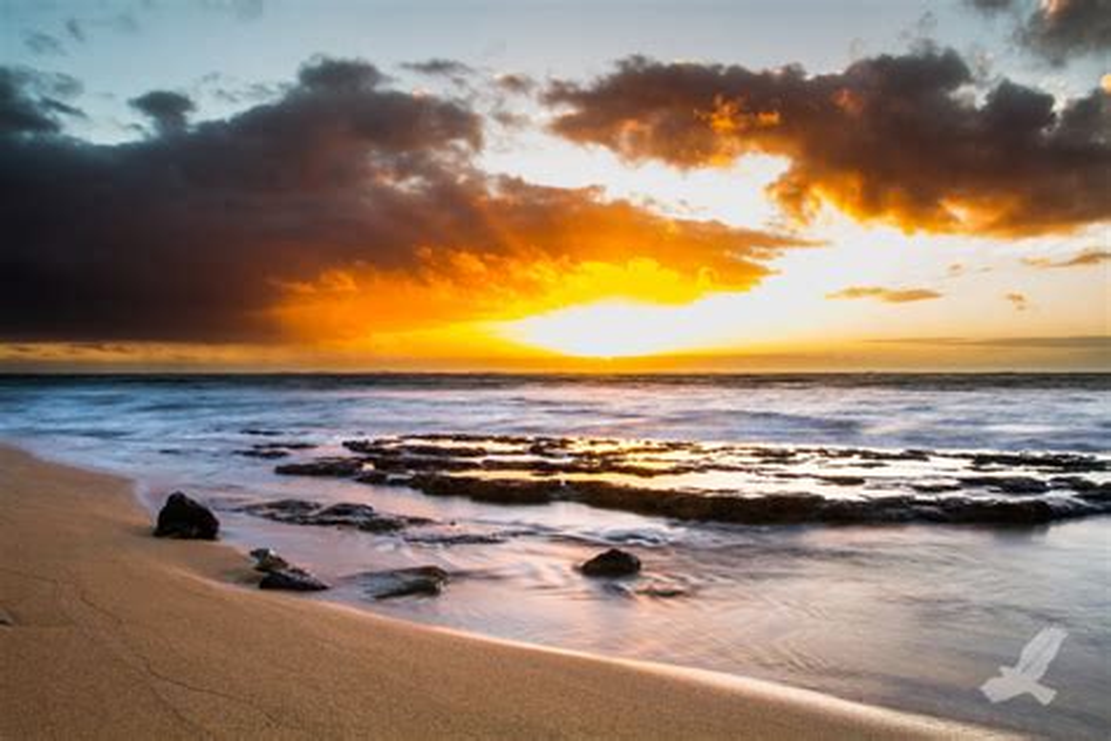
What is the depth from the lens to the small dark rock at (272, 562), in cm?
623.8
